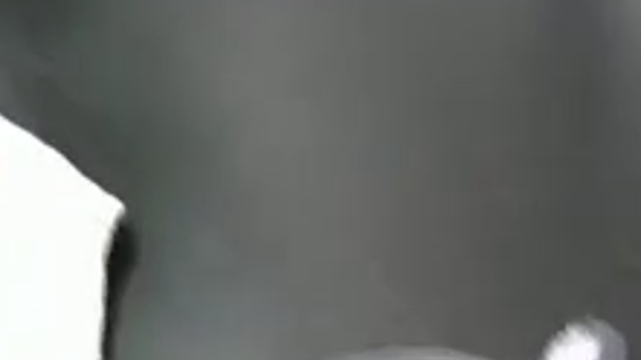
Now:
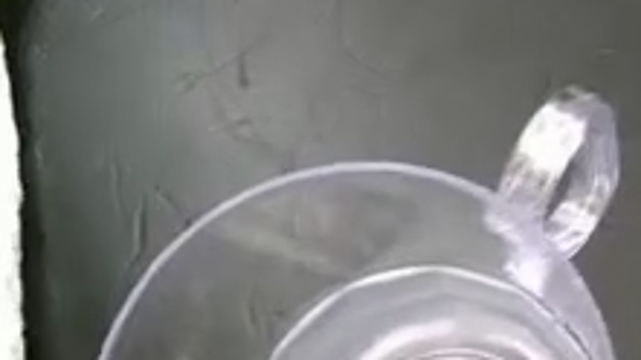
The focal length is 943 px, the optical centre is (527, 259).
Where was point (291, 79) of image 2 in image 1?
[344, 339]
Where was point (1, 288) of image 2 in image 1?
out of view
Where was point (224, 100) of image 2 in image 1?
[284, 350]
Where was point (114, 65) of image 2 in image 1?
[195, 314]
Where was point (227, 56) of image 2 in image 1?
[292, 316]
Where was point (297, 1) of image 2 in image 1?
[358, 278]
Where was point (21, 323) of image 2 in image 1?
out of view
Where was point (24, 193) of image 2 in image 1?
out of view
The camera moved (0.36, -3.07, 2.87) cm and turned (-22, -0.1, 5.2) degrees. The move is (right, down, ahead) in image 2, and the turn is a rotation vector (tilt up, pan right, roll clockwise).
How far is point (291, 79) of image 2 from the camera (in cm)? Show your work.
In image 1: (344, 339)
Lens distortion: small
Without the rotation = (344, 339) rotated by (22, 0.1, -5.2) degrees = (330, -14)
Parallax in y = -14 − 79 = -93 px
Pixels from centre = -14 − 259 = -273 px
Depth = (focal length × move down − pixels from centre × move ahead) / parallax = (943 × (-3.07) − (-273) × 2.87) / (-93) = (-2895.01 − (-783.51)) / (-93) = -2111.5 / (-93) = 22.7 cm
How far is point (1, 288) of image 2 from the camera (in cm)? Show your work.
In image 1: out of view, so can't triangulate
Estimated depth ≈ 20.8 cm
